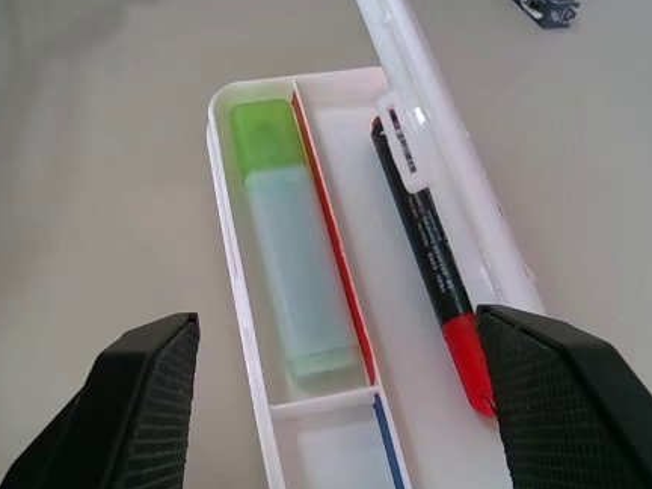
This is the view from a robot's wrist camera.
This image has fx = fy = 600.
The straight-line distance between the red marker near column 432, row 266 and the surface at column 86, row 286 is 5.3 inches.
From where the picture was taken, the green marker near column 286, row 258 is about 9.1 inches away.
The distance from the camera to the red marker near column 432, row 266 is 9.2 inches.
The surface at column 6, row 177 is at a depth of 10.0 inches.
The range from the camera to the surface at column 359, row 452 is 8.1 inches.
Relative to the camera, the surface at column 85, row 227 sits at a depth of 9.6 inches.
